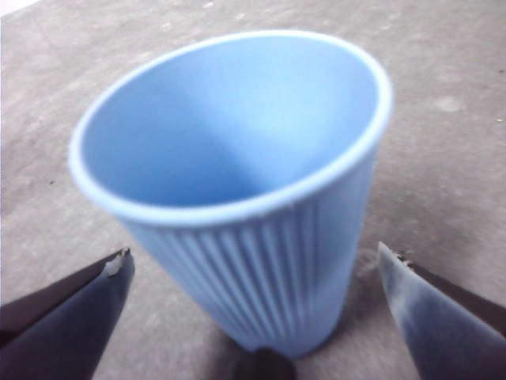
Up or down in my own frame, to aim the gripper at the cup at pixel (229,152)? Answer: Up.
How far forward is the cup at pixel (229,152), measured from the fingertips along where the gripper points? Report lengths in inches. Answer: Roughly 0.9 inches.
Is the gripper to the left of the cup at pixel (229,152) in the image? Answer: no
